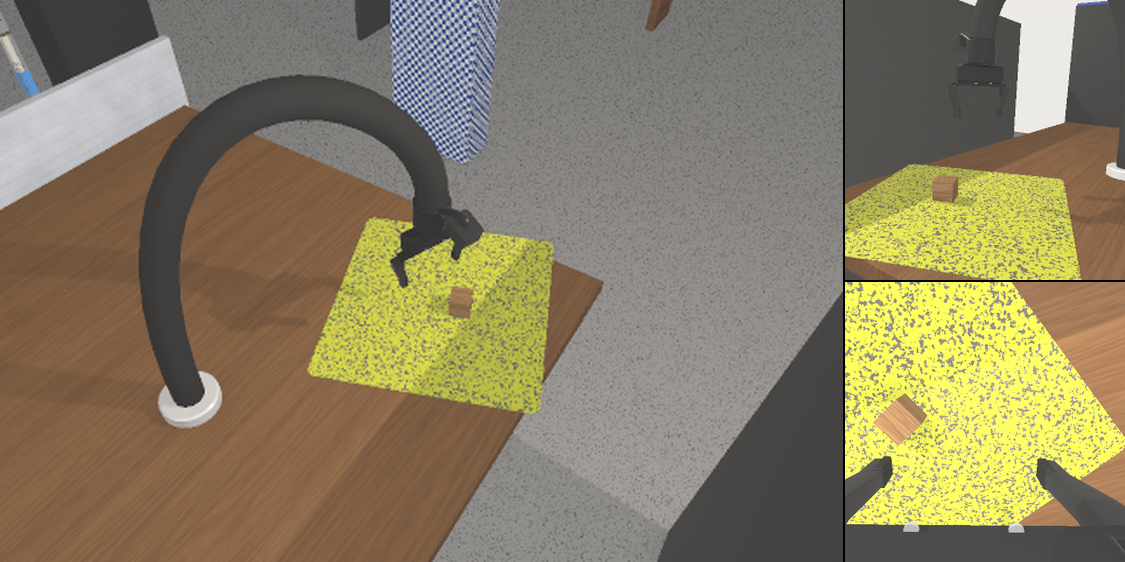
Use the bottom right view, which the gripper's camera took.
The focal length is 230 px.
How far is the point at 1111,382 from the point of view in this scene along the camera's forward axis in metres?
0.279

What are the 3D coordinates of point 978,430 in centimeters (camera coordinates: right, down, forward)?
(-0.8, 1.1, 28.3)

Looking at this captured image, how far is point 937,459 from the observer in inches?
11.46

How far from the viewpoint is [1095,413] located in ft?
0.946

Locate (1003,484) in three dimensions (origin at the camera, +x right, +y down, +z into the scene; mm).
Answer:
(24, 86, 309)

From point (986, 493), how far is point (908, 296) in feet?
0.846

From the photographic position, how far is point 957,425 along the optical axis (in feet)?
0.917

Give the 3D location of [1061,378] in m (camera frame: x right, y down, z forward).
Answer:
(0.089, -0.051, 0.272)

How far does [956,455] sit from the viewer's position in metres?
0.292

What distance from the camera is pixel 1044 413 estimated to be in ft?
0.930

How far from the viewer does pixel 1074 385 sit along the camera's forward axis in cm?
27.6

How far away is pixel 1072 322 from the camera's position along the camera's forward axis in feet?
0.840

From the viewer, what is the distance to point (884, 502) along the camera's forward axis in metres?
0.304
